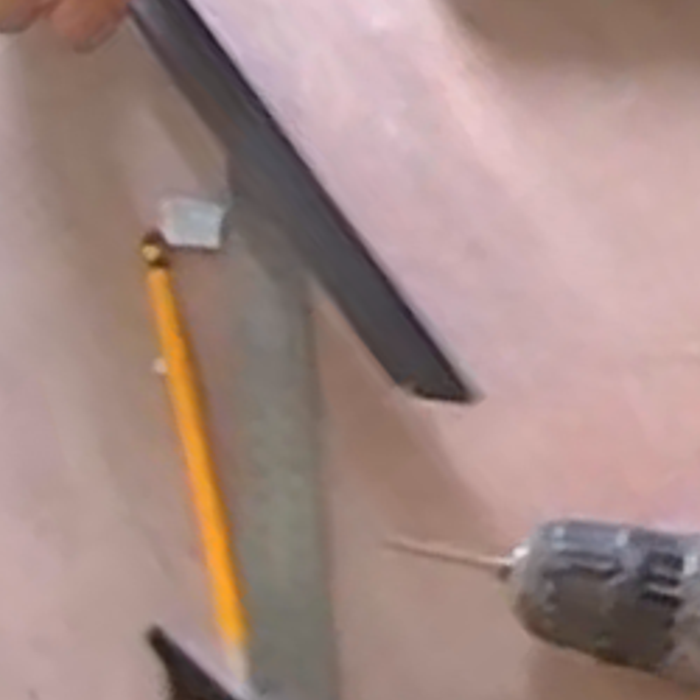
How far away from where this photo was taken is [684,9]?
2.169 feet

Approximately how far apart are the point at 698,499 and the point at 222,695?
16.6 cm

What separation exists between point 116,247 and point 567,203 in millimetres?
160

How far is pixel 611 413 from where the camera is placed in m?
0.584

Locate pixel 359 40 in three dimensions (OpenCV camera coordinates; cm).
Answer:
(0.4, -11.4, 63.8)

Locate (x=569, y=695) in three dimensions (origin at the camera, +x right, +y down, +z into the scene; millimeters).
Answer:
(69, 109, 555)

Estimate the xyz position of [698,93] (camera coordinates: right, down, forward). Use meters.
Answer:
(0.129, -0.095, 0.644)

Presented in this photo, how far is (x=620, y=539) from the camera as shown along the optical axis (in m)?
0.527

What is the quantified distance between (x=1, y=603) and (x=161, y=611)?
51 millimetres

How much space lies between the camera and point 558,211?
614 millimetres

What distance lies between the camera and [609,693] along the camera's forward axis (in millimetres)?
556

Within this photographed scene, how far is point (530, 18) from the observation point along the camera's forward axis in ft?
2.134

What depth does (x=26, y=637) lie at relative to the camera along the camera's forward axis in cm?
54.7

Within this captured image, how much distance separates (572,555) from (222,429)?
12.6 cm

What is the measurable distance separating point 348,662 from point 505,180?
182mm

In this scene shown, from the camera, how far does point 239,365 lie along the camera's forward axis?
0.588m

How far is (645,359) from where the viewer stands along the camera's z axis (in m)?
0.595
